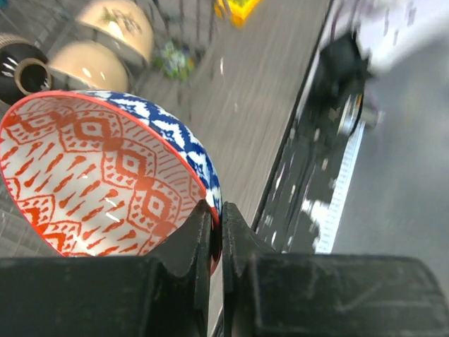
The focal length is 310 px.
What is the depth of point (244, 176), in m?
0.524
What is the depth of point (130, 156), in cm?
18.1
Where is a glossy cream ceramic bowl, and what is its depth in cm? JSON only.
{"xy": [86, 66], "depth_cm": 40.1}
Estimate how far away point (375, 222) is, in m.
0.519
